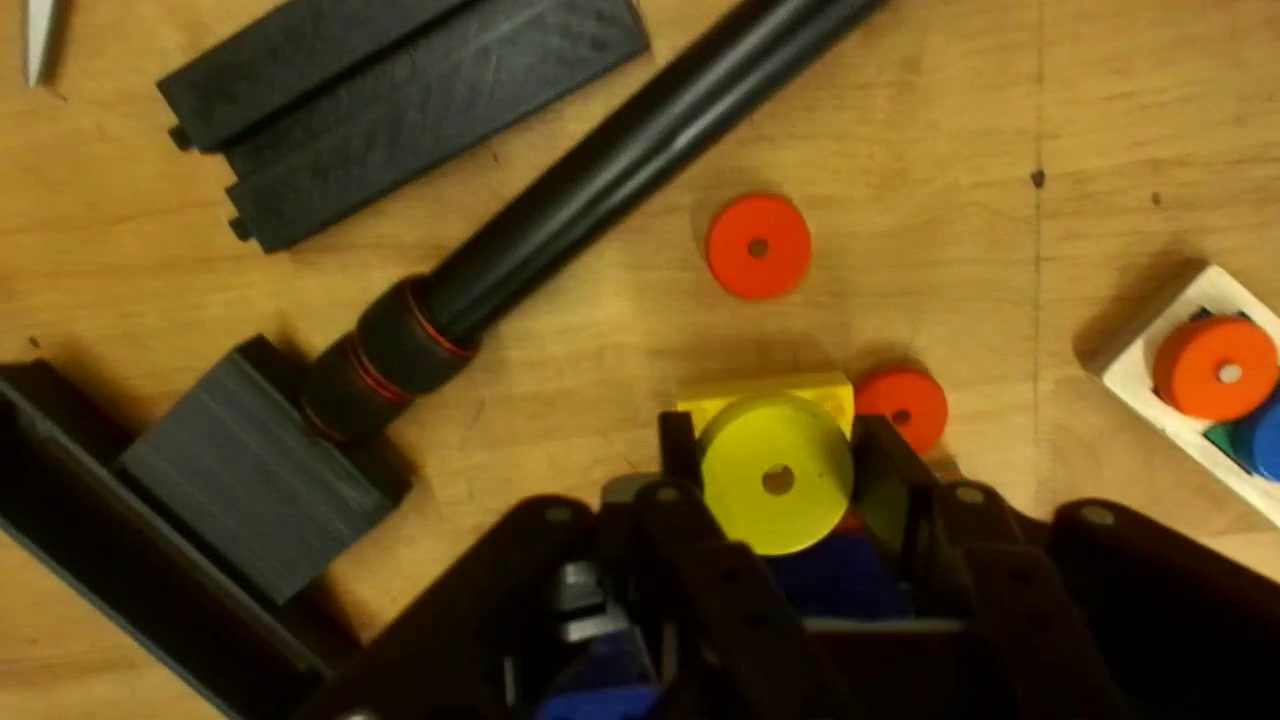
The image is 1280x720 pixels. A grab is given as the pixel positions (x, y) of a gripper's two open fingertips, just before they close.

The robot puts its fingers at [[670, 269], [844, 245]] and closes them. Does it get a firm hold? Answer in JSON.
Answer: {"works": true}

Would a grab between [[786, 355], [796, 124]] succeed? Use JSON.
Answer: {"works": false, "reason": "blocked"}

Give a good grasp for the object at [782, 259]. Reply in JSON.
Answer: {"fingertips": [[693, 295], [822, 190]]}

